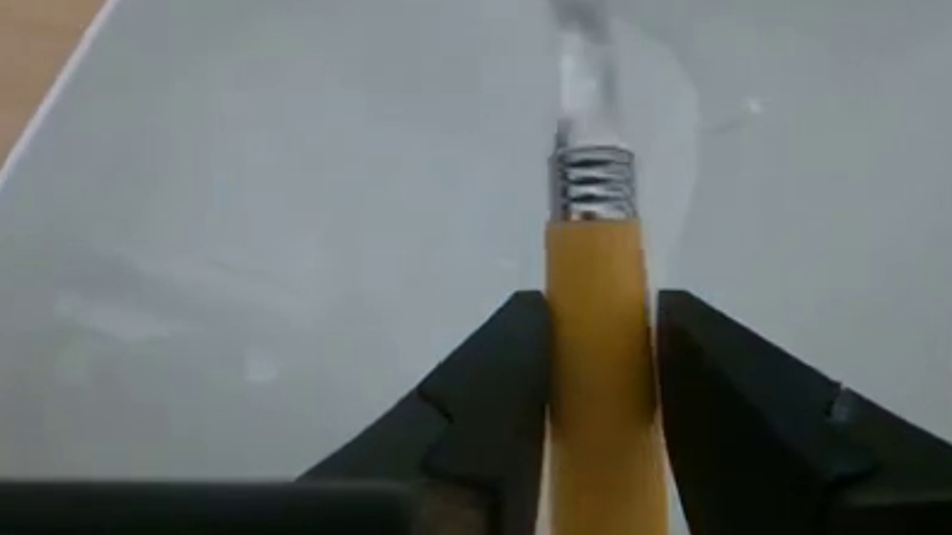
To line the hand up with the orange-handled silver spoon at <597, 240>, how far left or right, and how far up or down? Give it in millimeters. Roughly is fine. left by 1 millimeter, up by 14 millimeters
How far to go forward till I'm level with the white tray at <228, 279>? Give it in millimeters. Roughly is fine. 42 millimeters
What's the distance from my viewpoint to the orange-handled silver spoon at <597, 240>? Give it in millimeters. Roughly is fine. 101 millimeters
